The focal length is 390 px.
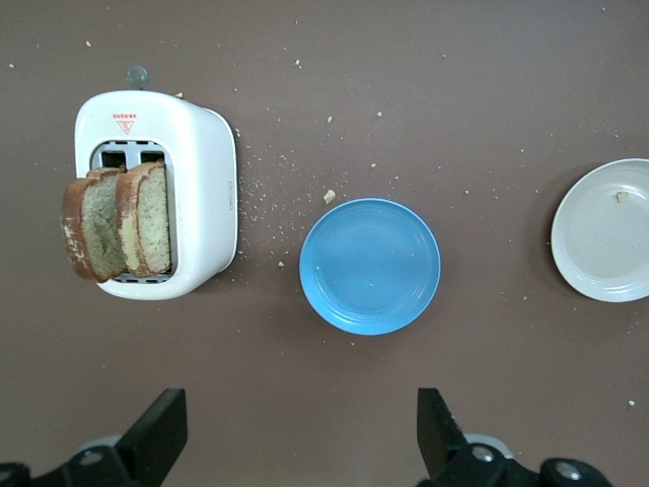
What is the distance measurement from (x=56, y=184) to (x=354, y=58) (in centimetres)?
46.3

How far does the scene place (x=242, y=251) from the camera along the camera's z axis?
0.578m

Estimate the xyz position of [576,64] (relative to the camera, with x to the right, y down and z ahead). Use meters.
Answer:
(0.327, -0.241, 0.512)

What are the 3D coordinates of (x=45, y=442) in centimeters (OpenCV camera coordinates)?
(-47.4, 32.7, 65.4)

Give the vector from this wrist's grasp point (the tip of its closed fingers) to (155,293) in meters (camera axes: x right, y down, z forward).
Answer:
(-0.177, -0.012, 0.262)

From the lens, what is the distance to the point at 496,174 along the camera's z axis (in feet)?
1.782

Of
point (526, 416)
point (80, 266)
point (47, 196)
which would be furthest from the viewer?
point (526, 416)

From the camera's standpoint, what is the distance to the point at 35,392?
2.088 ft

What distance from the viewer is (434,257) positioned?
54.9cm

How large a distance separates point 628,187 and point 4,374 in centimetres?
98.4

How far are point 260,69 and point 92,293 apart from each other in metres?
0.418

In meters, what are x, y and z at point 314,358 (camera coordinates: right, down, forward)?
(-0.020, 0.171, 0.606)

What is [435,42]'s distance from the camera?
51.4 centimetres

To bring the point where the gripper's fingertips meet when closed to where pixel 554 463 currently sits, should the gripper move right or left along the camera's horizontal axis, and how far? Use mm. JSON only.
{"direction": "right", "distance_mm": 68}

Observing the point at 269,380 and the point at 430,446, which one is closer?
the point at 430,446

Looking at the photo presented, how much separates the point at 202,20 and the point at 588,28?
505 millimetres

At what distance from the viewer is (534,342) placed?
0.587 m

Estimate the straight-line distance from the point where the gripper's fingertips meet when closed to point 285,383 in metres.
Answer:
0.479

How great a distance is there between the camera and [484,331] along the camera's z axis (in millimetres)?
587

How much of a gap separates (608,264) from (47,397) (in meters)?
0.891

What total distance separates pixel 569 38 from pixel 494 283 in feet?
1.112

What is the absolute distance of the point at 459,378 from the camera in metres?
0.603

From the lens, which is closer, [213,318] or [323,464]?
[213,318]

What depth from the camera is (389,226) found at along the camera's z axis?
0.553 metres

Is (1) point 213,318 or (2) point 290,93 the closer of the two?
(2) point 290,93

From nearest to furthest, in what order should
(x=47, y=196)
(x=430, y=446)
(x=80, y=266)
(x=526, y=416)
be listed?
1. (x=430, y=446)
2. (x=80, y=266)
3. (x=47, y=196)
4. (x=526, y=416)

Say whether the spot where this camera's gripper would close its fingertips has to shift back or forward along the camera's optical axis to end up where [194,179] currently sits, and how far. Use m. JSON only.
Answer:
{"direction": "forward", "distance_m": 0.245}
